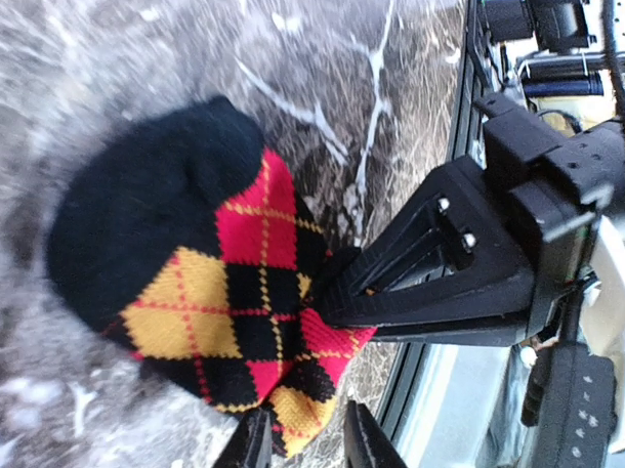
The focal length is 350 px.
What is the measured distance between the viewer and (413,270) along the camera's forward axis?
14.6 centimetres

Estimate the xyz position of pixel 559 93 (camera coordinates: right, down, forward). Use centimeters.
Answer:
(53.5, -30.0, 58.8)

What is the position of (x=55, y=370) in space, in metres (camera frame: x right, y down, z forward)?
(-0.070, 0.037, 0.073)

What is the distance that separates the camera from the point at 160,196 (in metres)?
0.088

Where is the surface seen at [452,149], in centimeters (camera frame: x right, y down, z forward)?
(11.8, -7.1, 27.6)

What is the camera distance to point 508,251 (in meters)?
0.099

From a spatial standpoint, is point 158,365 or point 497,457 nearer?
point 158,365

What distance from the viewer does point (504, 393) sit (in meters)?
0.825

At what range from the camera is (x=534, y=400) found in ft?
0.275

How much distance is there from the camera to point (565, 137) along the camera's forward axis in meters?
0.088

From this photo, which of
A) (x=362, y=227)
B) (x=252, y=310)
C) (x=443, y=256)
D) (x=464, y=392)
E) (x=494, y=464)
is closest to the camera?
(x=252, y=310)

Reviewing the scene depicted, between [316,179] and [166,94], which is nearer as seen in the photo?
[166,94]

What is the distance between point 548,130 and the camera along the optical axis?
92 mm

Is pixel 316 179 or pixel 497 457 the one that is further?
pixel 497 457

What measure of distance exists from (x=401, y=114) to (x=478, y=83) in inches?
8.75

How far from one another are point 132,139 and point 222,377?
0.077 m

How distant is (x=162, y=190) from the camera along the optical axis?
0.088 meters

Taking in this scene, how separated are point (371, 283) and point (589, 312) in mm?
85

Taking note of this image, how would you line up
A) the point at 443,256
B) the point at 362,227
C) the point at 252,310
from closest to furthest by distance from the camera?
the point at 252,310
the point at 443,256
the point at 362,227

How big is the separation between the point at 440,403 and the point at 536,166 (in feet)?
0.902

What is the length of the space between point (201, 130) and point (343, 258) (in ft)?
0.249

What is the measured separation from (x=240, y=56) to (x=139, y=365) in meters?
0.110

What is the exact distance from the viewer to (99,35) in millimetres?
76
